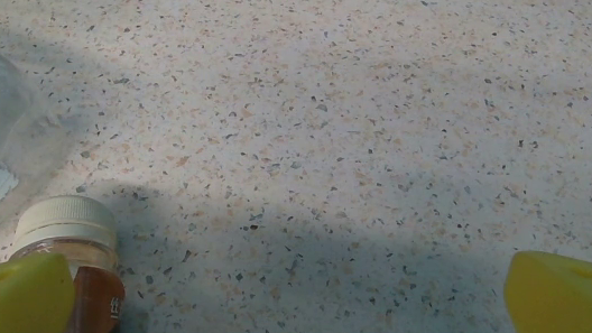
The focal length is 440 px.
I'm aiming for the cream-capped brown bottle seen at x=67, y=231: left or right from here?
Should be left.
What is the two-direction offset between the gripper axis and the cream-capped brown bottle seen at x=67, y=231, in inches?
Shift 2.8 inches left and 1.0 inches down.
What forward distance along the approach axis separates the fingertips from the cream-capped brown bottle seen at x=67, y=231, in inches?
1.7 inches from the fingertips.
